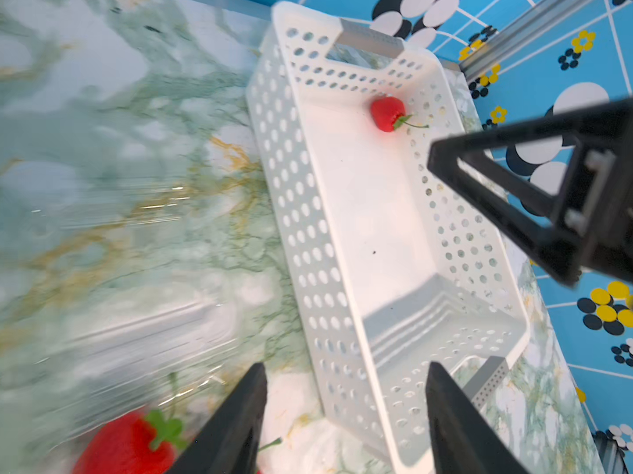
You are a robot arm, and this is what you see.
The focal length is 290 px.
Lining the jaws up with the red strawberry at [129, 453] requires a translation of 10.2 cm left and 7.2 cm down.
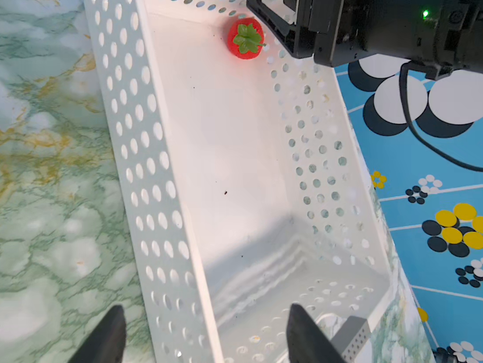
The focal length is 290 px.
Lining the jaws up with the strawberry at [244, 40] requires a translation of 4.5 cm right and 4.8 cm up.
